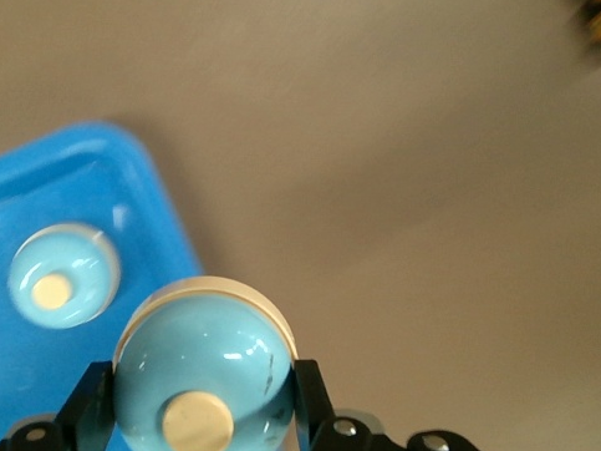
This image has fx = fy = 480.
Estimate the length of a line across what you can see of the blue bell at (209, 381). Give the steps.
True size ~ 5.4 cm
Edges: (115, 381), (291, 381)
Size in pixels = 291 - 115 = 176 px
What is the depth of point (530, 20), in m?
0.321
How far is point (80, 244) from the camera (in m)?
0.276
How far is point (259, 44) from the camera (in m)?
0.304
